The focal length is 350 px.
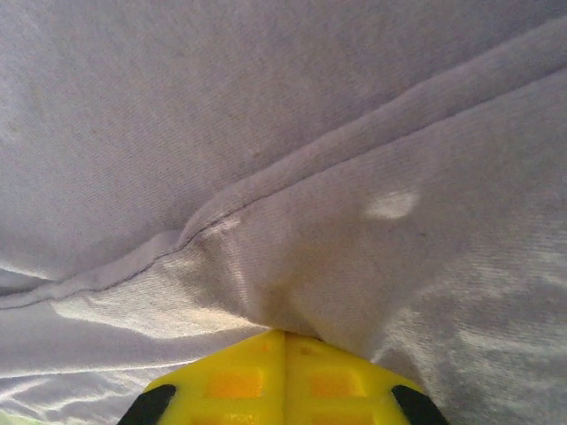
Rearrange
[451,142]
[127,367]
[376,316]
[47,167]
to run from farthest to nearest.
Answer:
1. [127,367]
2. [47,167]
3. [376,316]
4. [451,142]

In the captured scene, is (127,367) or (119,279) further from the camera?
(127,367)

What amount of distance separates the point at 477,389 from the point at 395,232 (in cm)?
4.3

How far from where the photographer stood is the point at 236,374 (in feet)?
0.235

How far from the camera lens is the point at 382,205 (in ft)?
0.206

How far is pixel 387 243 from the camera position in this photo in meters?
0.068

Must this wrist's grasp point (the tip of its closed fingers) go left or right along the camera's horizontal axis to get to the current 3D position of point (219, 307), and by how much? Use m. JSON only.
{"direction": "left", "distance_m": 0.018}

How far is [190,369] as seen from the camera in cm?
7.0

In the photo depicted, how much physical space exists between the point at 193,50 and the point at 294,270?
4.9cm

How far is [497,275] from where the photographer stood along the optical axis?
6.1 cm

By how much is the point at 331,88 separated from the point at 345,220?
0.080 feet

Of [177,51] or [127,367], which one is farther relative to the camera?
[127,367]

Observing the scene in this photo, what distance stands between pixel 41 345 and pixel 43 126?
0.108 m

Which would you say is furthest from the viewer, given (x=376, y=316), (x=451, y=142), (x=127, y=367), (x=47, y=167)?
(x=127, y=367)

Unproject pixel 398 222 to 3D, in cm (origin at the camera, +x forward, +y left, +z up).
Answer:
(6.4, -2.1, -0.1)

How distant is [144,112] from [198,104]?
0.015 metres

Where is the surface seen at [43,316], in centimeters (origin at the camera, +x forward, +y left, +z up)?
(14.3, 9.9, -4.2)

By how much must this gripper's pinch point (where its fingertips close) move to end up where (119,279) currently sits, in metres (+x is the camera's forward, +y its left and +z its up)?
(0.012, 0.050, 0.017)

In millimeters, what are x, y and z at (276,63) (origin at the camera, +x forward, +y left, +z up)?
(58, 1, 25)

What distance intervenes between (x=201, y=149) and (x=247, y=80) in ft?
0.062

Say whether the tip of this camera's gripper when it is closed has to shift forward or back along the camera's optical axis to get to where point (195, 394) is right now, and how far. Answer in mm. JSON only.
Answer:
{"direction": "back", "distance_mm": 31}

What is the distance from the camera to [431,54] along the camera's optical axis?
48mm

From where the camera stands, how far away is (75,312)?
0.125 metres

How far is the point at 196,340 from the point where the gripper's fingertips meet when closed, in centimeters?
3.4

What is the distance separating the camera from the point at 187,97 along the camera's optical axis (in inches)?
2.68

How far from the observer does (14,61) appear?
0.270 ft

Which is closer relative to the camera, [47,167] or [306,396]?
[306,396]
